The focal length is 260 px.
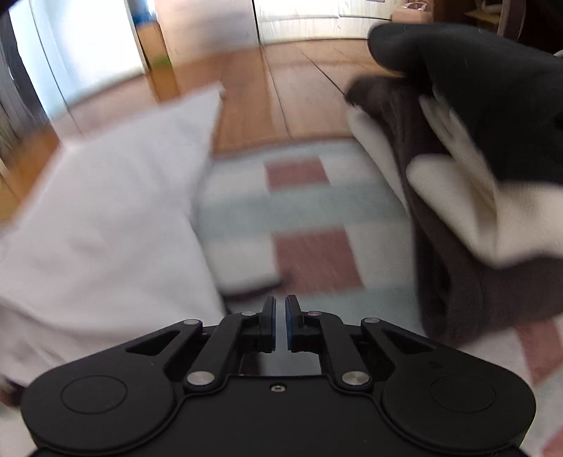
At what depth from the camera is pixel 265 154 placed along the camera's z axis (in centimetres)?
31.8

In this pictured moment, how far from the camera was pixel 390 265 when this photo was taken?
200 millimetres

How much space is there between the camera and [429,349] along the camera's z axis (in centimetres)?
6.9

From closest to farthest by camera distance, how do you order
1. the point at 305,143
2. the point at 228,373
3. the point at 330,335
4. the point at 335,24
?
the point at 228,373, the point at 330,335, the point at 305,143, the point at 335,24

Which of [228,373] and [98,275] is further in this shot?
[98,275]

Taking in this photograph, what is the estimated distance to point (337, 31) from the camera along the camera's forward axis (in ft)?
2.940

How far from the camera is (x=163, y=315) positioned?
188mm

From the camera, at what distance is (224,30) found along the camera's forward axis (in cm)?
88.0

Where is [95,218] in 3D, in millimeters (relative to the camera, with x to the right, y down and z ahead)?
(-234, -34, 283)

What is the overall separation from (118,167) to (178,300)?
298 mm

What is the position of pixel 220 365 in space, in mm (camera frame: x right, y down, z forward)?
(-14, 32, 64)

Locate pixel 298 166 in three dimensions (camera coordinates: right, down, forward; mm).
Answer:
(27, -90, 295)

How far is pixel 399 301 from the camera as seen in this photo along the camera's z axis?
178mm

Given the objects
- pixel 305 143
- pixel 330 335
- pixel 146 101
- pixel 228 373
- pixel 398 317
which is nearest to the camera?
pixel 228 373

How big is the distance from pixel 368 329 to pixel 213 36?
131.8cm

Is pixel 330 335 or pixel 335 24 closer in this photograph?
pixel 330 335

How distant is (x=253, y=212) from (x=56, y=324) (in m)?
0.243

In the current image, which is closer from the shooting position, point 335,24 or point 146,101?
point 146,101

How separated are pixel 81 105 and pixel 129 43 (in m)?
0.407

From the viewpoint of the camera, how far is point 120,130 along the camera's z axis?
481mm

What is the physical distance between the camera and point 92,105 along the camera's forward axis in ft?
2.639

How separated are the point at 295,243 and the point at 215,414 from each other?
0.186 meters

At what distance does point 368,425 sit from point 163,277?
205 millimetres
